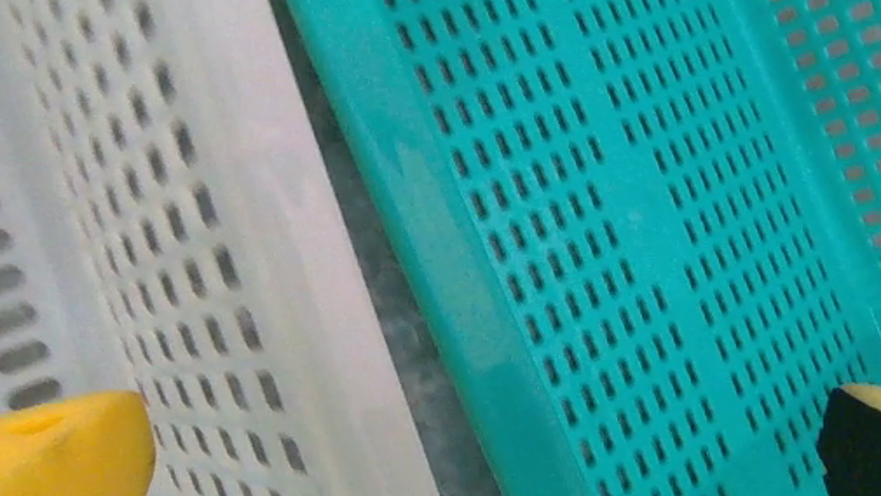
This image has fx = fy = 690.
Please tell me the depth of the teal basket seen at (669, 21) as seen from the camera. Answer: The camera sees the teal basket seen at (669, 21) at a depth of 284mm.
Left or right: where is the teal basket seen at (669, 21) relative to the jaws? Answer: To reach the teal basket seen at (669, 21), the hand has to go right.
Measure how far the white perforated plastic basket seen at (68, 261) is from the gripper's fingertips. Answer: The gap from the gripper tips to the white perforated plastic basket seen at (68, 261) is around 127mm.
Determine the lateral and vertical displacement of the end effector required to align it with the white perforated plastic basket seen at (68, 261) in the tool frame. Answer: The in-plane displacement from the gripper axis to the white perforated plastic basket seen at (68, 261) amounts to 103mm to the left and 23mm down.
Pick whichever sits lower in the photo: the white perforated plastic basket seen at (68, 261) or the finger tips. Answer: In the photo, the finger tips appear lower than the white perforated plastic basket seen at (68, 261).
